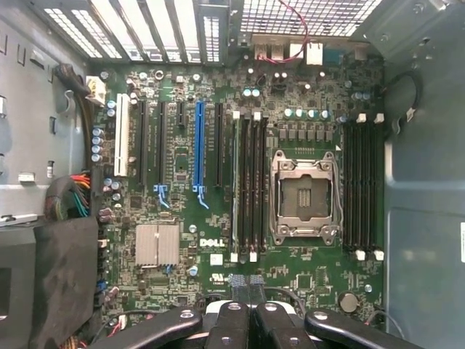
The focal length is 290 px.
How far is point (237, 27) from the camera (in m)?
0.275
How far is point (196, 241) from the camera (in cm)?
31.1
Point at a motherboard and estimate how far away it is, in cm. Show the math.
Position in the image: (223, 167)
Endpoints: (102, 187), (348, 187)
Apparent size = 348 − 102 = 246 px
Actual size ≈ 26.5 cm
Depth = focal length × actual size / apparent size = 290 × 26.5 / 246 = 31.2 cm
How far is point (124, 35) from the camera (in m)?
0.258
